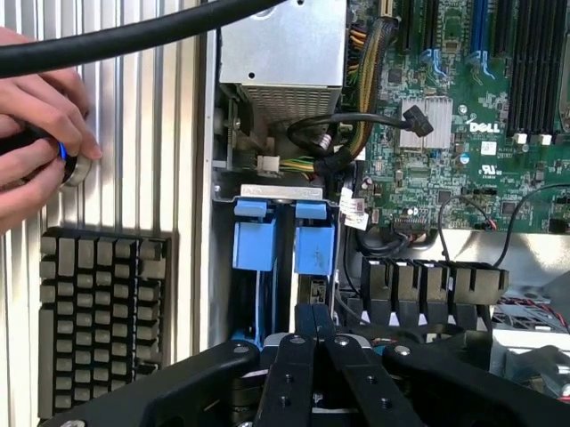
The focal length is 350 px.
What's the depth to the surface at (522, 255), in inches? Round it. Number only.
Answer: 13
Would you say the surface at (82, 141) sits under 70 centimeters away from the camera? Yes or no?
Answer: Yes.
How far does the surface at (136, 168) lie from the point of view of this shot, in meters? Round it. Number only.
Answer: 0.36
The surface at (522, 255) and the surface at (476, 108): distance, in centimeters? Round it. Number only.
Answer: 15
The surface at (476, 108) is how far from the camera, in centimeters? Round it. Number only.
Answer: 31
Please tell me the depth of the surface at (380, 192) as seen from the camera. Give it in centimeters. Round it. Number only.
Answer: 32
